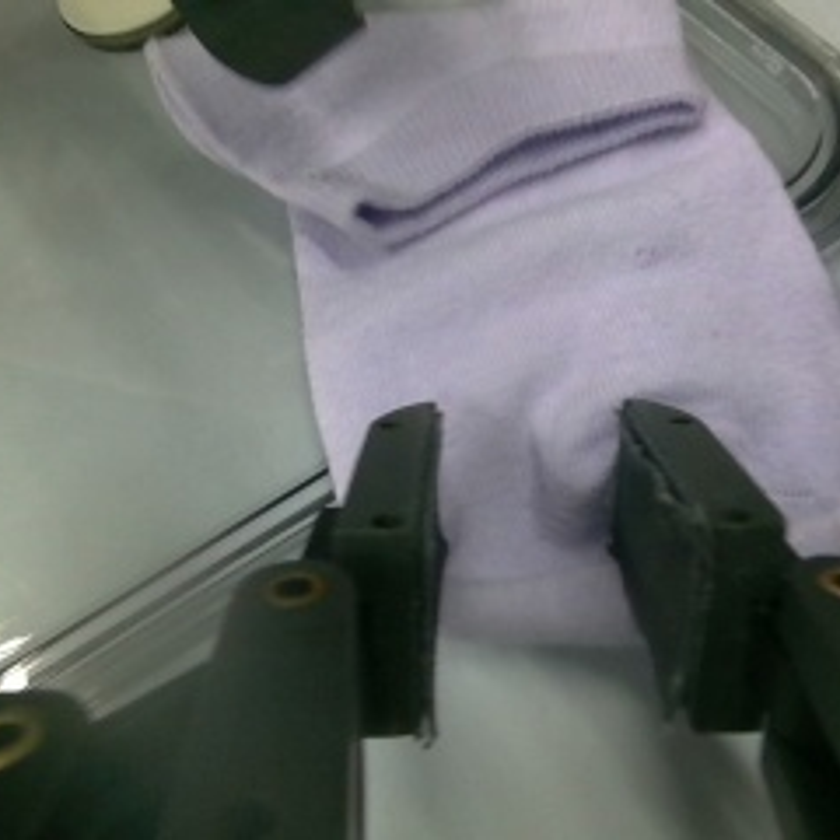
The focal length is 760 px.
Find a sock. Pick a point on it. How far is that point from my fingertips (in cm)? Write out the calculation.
Where the fingertips would meet: at (523, 462), depth ≈ 11.2 cm
Sock: at (596, 288), depth ≈ 10.3 cm
Ahead = object depth - fingertip depth = 10.3 - 11.2 = -0.9 cm
Right of the fingertips ≈ 0.9 cm
Down from the fingertips ≈ -2.4 cm
Total distance = √(ahead² + right² + down²) = √((-0.9)² + 0.9² + (-2.4)²) = 2.7 cm
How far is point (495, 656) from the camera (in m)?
0.10
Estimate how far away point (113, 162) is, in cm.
16.2
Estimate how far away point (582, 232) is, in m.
0.11
